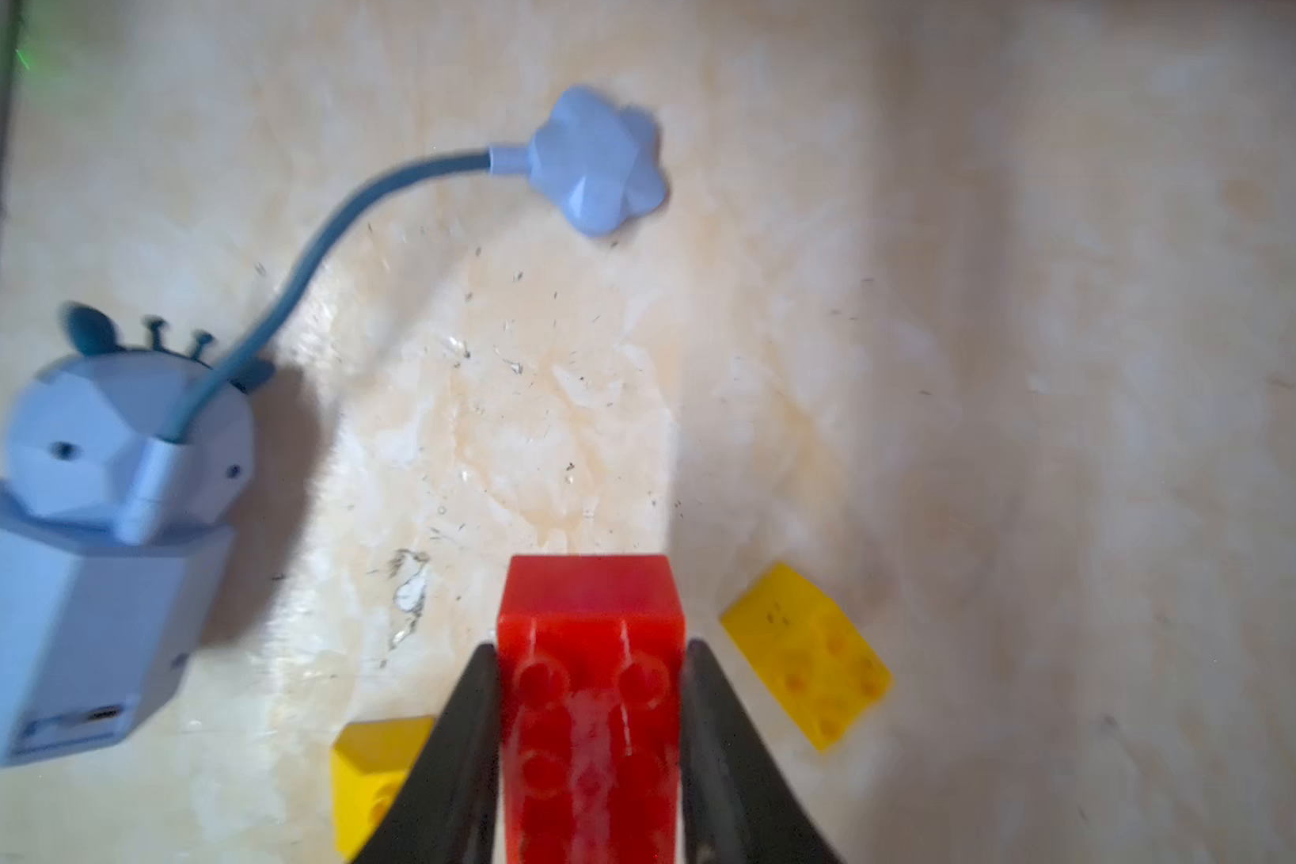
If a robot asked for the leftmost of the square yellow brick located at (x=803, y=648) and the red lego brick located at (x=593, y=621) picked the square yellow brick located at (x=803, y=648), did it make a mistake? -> yes
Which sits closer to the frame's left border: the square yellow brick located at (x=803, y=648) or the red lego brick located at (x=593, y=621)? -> the red lego brick
